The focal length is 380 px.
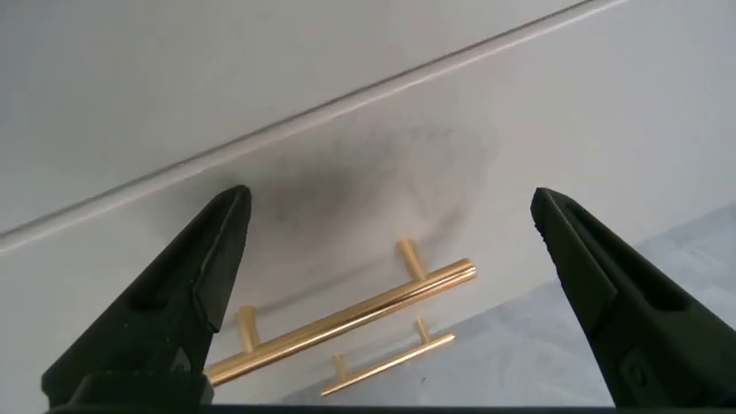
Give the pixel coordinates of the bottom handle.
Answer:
(385,359)

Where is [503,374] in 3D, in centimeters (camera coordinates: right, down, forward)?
(21.0, 25.6, 56.5)

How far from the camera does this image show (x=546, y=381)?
21.57 inches

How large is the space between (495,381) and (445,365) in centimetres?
7.5

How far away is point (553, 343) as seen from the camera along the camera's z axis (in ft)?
1.874

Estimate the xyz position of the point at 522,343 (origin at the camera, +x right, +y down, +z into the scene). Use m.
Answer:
(0.246, 0.214, 0.581)

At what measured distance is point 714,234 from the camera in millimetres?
601

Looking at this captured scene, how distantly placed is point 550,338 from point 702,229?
317 millimetres

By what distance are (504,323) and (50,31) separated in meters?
0.636

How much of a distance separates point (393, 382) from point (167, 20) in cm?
60.0

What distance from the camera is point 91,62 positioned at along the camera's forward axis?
100 mm

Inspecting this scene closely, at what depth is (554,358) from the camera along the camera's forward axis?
56.0 cm

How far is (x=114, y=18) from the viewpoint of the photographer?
0.101 meters

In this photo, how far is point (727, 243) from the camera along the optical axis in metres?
0.590

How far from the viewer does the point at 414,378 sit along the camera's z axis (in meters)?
0.588
